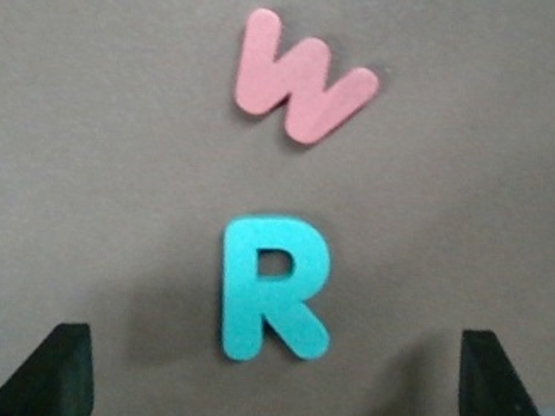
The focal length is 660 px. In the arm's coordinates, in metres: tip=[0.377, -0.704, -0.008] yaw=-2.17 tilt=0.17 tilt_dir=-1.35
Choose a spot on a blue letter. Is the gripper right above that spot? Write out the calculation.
Blue letter: at (257, 299)
Where the gripper would land: (276, 362)
Error right in the image ≈ -0.005 m
Error up in the image ≈ 0.017 m
Image right, in the arm's axes = (cos(yaw), sin(yaw)) = (cos(-2.17), sin(-2.17)) = (-0.564, -0.826)
Image up, in the arm's axes = (-sin(yaw), cos(yaw)) = (0.826, -0.564)
Move = error right · image right + error up · image up = -0.005 · (-0.564, -0.826) + 0.017 · (0.826, -0.564) = (0.017, -0.005) m
Target = tip + move = (0.377, -0.704) + (0.017, -0.005) = (0.394, -0.709) m
Length of the move = √(0.017² + (-0.005)²) = 0.018 m
Lined up (within 0.02 m)? 0.018 < 0.02, so yes
